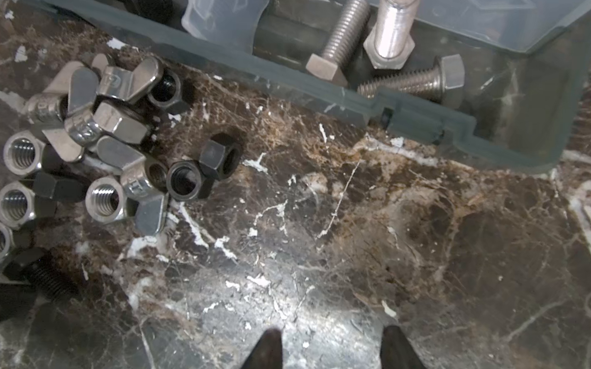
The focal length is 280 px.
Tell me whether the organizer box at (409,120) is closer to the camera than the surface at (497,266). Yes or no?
Yes.
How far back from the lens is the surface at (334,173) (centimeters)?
15.7cm.
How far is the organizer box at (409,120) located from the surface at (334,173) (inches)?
2.3in.
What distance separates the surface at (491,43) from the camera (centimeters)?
13.7cm.
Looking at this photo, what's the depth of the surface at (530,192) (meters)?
0.135m.
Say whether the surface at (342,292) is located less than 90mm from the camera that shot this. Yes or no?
No.
